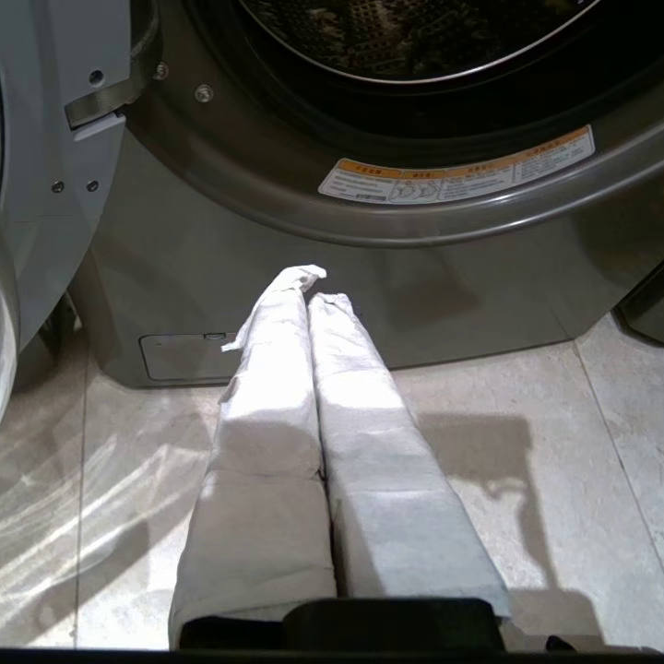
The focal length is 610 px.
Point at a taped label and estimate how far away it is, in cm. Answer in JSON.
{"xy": [366, 183], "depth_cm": 51.4}
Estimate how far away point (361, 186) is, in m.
0.52
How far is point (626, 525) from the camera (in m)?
0.70
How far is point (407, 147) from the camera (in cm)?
49.0
